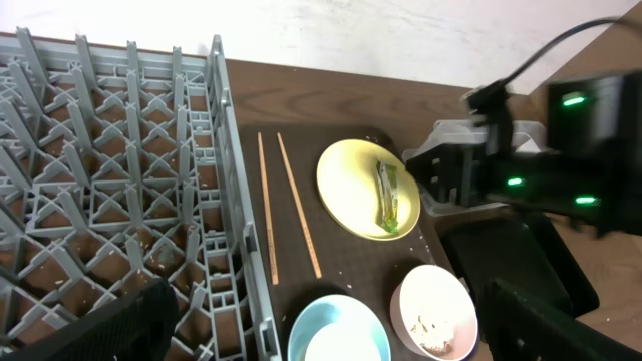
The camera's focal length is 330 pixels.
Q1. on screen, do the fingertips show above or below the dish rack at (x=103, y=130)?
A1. below

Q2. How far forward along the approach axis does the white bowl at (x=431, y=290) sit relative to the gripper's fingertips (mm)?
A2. 275

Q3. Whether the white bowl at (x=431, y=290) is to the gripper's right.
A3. yes

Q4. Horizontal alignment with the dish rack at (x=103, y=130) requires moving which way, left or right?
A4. left

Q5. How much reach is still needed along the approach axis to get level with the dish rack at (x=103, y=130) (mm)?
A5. 330

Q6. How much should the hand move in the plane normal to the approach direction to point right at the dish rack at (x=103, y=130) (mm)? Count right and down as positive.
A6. -283, 53

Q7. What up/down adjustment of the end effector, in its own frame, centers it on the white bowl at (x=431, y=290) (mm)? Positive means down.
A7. 270

